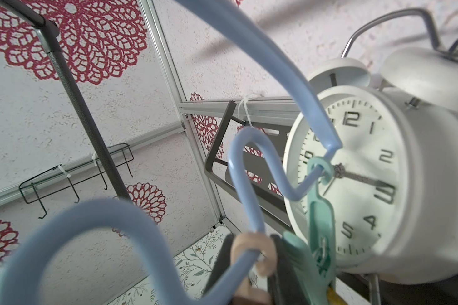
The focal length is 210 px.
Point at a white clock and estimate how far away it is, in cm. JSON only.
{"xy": [412, 191], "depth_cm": 8.7}
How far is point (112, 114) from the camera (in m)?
0.634
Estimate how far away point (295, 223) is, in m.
0.150
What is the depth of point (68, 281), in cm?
60.9
